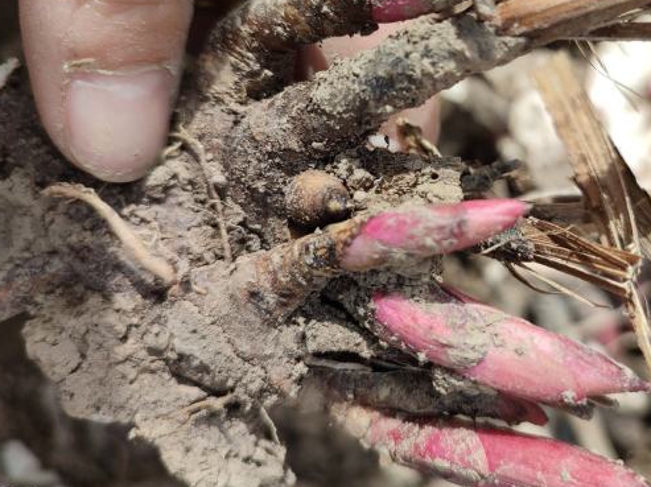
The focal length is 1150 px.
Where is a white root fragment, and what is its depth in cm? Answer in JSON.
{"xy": [118, 230], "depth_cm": 14.5}
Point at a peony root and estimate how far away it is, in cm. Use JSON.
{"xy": [330, 230], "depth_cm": 13.6}
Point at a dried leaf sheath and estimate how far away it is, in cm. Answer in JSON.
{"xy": [633, 226], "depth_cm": 14.4}
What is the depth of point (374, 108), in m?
0.137
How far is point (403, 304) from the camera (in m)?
0.138
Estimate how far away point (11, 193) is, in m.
0.151
